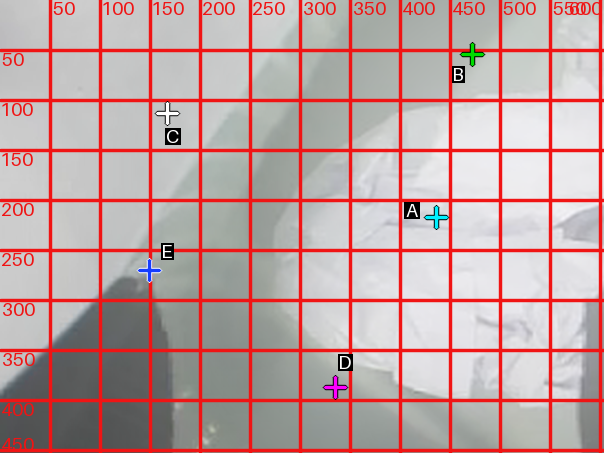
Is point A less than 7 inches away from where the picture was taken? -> No
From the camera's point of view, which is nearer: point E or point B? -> Point E
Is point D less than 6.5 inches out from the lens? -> No
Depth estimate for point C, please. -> Approx. 10.2 inches
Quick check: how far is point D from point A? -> Approx. 2.4 inches
